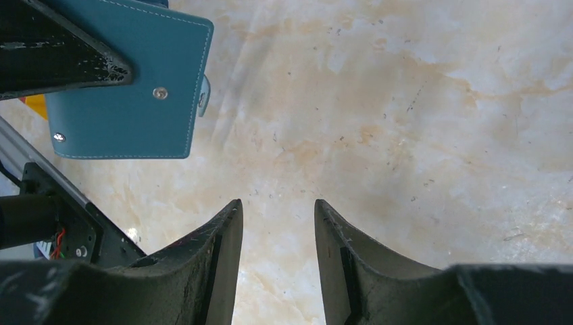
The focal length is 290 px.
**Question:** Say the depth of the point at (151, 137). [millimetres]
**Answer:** ~202 millimetres

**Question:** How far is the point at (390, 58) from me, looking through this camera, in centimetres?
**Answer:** ~18.6 centimetres

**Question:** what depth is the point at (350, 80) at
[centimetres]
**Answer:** ~19.9 centimetres

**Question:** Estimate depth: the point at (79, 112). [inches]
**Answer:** ~6.8 inches

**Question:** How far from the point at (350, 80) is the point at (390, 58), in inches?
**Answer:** ~1.1 inches

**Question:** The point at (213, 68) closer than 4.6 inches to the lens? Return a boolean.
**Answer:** False

